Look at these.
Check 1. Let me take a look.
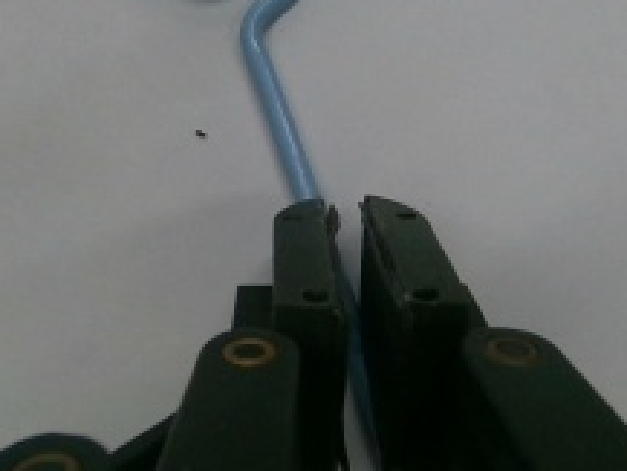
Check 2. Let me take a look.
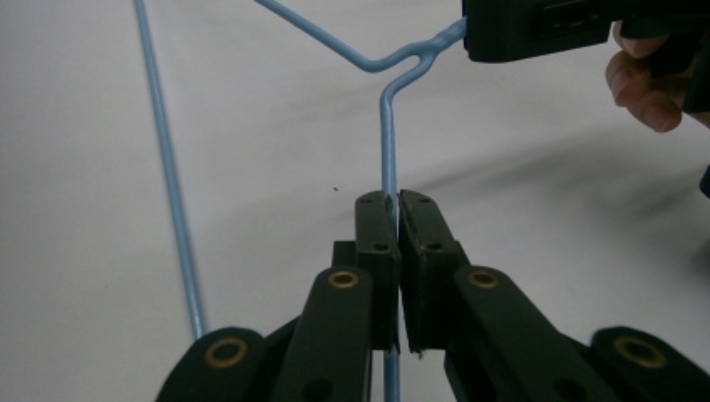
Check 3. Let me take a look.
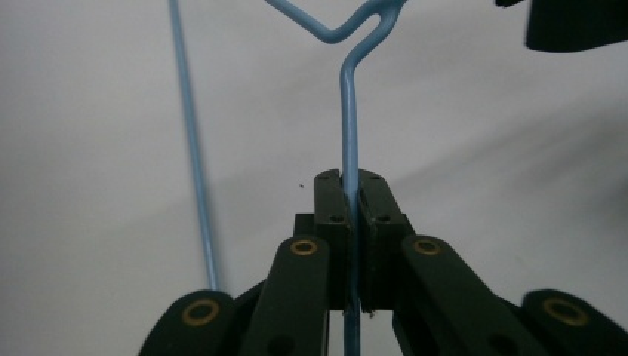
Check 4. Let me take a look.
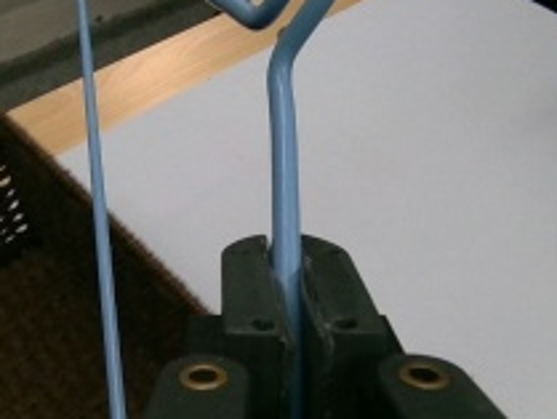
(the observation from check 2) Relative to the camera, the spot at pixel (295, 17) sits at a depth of 21.2cm.
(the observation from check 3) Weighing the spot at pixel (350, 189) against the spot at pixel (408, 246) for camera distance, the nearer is the spot at pixel (408, 246).
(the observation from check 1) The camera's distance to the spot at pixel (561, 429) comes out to 5.6cm.
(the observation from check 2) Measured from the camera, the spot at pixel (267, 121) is 17.9cm away.
